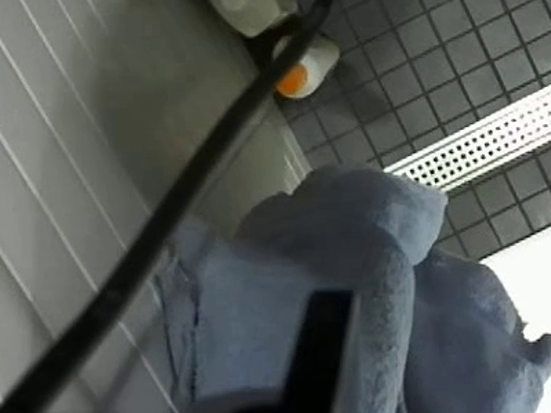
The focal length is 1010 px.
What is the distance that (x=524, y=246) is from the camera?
56.76 inches

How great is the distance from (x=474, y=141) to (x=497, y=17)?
0.176 meters

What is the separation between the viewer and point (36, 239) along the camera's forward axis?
1.807ft

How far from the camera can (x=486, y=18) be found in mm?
1370

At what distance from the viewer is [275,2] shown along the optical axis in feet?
3.834

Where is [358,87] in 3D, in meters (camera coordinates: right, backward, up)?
(0.116, -1.409, 0.165)

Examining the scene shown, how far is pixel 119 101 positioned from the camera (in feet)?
2.560

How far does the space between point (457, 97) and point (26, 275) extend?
38.24 inches

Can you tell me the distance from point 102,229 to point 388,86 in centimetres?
83.3

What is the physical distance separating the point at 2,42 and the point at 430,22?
0.846 metres

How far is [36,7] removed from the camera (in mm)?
716

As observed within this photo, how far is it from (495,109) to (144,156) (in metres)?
0.748

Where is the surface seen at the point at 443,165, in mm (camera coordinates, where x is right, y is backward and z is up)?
(239, -1422, 59)

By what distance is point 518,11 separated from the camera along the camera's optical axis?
136.2 centimetres

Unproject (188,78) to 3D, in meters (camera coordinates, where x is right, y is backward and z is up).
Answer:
(-0.080, -1.004, 0.123)

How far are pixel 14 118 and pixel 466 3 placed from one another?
0.899 meters

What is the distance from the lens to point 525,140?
1.403m

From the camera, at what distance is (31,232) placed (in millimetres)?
547
